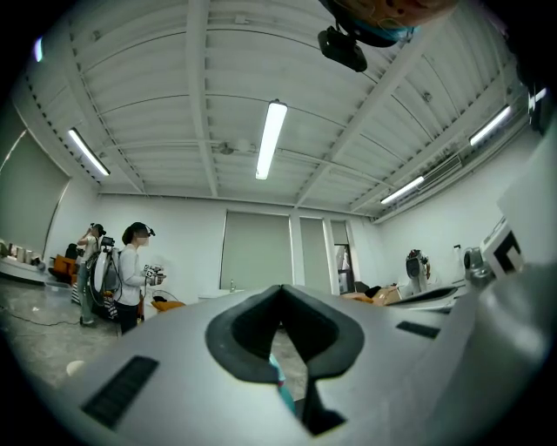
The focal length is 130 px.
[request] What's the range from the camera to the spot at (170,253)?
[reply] About 212.6 centimetres from the camera.
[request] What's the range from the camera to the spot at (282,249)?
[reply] About 286.8 centimetres from the camera.
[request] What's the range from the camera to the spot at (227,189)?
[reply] About 270.3 centimetres from the camera.
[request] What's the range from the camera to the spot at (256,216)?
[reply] About 300.7 centimetres from the camera.
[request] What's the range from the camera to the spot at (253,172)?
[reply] About 227.0 centimetres from the camera.
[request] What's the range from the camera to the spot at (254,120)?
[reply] About 137.0 centimetres from the camera.
